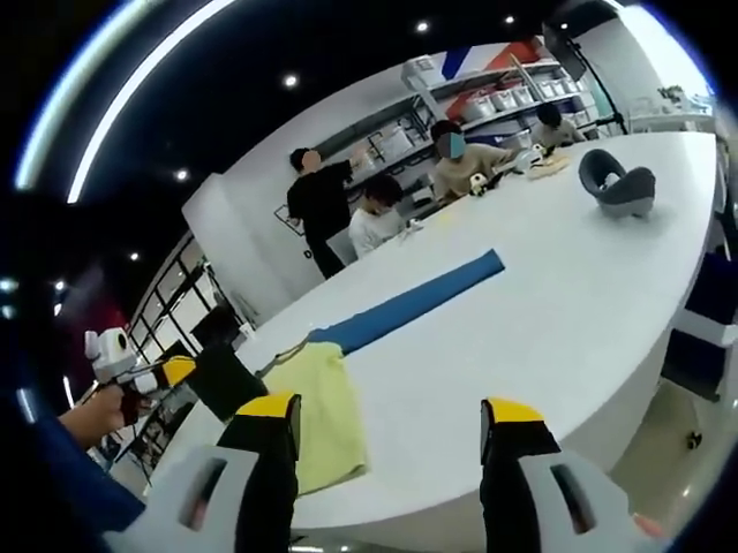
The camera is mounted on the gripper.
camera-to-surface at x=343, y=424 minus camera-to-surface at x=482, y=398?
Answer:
51 mm
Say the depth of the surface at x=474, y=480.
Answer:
123 mm
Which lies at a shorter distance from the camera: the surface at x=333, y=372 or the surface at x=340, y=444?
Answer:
The surface at x=340, y=444
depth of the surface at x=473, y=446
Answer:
152 mm
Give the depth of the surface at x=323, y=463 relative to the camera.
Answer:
198 mm
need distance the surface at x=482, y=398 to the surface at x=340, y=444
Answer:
152 mm
